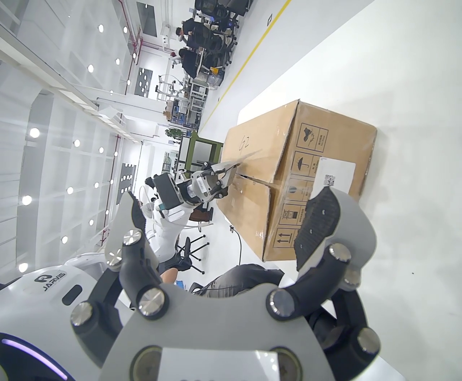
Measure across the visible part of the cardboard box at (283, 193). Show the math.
Physical size ~ 24.4 cm
Edges: (263, 259), (312, 105)
Size in the image = sqrt((312 - 263)**2 + (259 - 105)**2) = 162 px
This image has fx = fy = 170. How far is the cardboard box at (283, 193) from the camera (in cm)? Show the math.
Distance from the camera = focal length * physical size / size in the image = 170 * 24.4 / 162 = 25.6 cm
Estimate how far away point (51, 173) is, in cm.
411.2
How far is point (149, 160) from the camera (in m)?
6.328
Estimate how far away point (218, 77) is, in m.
4.246
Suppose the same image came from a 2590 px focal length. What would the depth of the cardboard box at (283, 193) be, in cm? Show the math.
Distance from the camera = focal length * physical size / size in the image = 2590 * 24.4 / 162 = 390.1 cm
